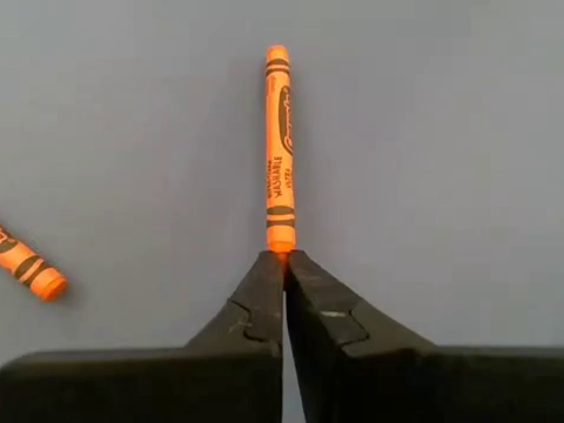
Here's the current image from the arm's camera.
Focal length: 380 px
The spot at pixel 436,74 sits 16.1 cm from the camera.
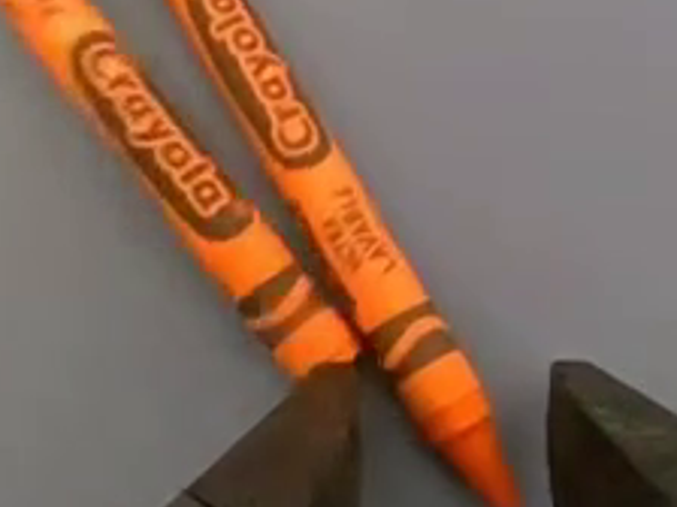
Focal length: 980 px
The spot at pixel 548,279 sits 11.3 cm from the camera.
